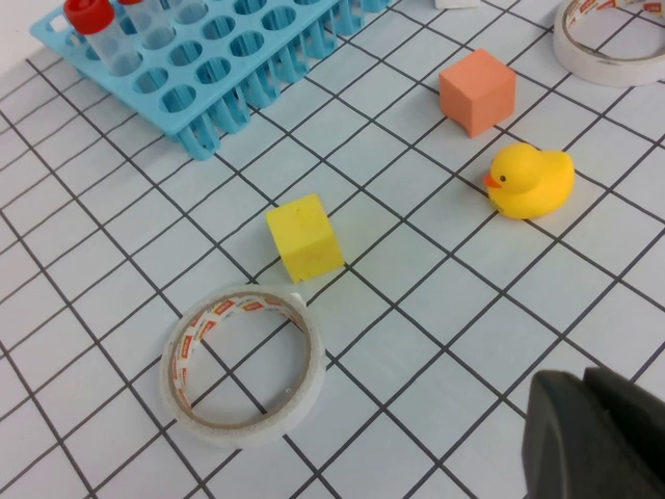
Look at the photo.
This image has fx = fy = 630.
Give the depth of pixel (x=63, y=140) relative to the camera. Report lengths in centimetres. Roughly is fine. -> 51
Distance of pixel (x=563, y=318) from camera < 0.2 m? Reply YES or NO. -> NO
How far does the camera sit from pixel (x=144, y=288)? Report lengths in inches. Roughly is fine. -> 16
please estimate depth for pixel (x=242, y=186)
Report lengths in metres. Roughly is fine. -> 0.45
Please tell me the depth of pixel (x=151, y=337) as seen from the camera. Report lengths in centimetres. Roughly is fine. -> 39
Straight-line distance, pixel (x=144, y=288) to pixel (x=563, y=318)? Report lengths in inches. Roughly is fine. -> 10
